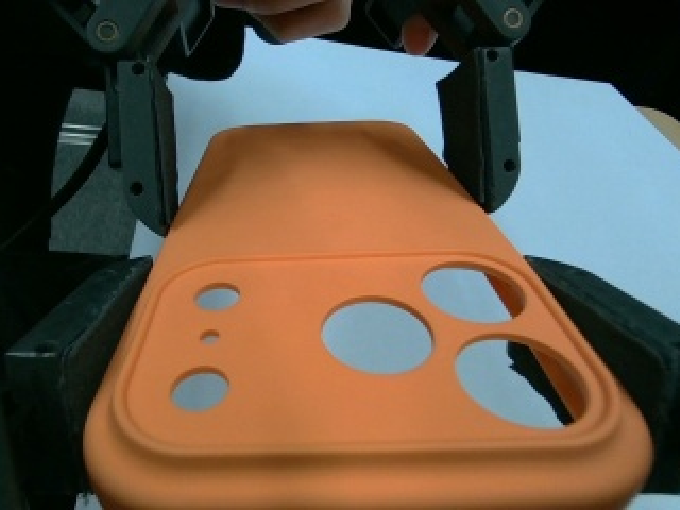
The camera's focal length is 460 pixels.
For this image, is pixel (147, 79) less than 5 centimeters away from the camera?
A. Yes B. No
B
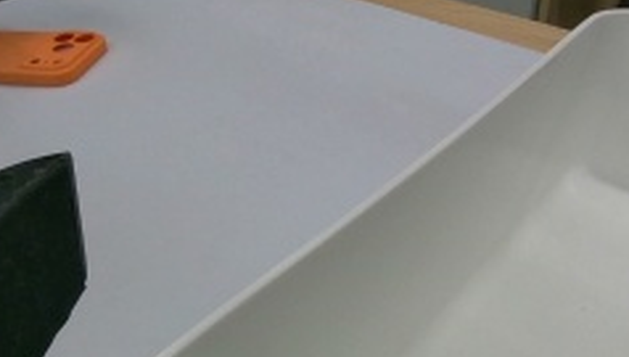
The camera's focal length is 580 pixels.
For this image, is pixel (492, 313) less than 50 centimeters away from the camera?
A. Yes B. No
A
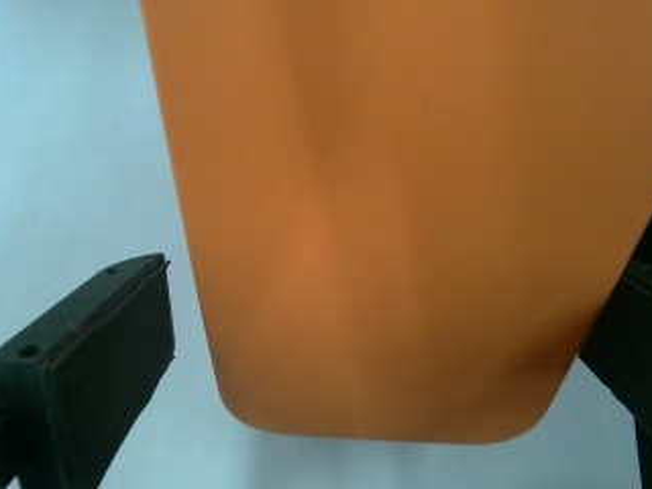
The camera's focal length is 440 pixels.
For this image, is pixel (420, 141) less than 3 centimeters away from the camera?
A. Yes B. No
B
